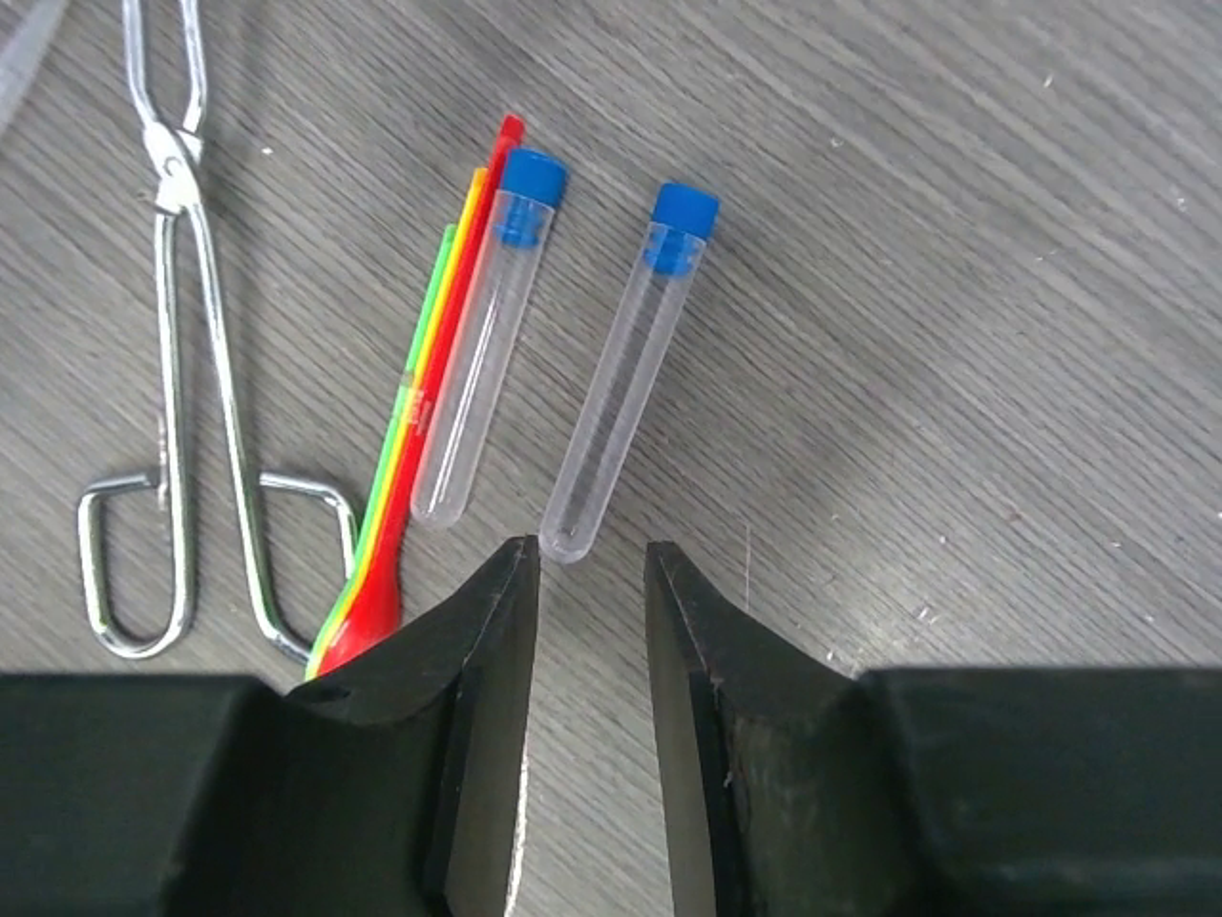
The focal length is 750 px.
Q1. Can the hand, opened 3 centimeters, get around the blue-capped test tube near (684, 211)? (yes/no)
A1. yes

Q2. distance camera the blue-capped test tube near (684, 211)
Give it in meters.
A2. 0.152 meters

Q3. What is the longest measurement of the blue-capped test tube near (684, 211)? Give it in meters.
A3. 0.086 meters

